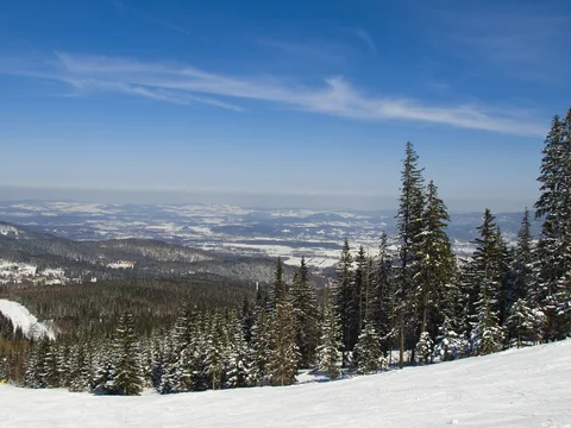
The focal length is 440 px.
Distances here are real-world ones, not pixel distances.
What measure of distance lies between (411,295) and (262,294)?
35.0m

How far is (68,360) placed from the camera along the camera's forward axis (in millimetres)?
63069

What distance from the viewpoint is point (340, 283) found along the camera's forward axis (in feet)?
160

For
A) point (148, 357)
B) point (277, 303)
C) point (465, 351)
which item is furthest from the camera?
point (148, 357)

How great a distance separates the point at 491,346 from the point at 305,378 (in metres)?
18.1

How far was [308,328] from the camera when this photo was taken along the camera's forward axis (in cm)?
4922

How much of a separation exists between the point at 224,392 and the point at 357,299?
27443mm

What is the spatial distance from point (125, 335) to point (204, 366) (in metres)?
8.74

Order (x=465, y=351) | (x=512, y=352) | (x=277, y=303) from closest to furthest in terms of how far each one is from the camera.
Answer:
1. (x=512, y=352)
2. (x=465, y=351)
3. (x=277, y=303)

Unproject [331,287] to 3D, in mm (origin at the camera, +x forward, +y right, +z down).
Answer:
(52789, 5522, 8779)

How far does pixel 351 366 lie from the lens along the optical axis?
43480mm

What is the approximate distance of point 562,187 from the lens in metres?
27.6

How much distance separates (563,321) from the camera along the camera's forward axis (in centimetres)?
2868

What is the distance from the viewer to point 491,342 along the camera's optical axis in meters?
30.6

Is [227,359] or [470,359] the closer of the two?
[470,359]

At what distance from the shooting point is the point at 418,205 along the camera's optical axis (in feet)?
98.0

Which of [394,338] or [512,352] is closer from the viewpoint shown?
[512,352]

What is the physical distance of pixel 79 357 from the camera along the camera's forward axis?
205 feet

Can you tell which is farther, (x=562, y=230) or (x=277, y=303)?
(x=277, y=303)

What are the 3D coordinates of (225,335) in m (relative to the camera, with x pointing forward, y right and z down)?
(46.99, -6.35, 12.93)

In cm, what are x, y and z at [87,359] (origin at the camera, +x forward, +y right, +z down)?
(6199, -2747, 2023)

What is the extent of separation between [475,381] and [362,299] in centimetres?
3100

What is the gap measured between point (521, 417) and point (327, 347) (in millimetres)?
27931
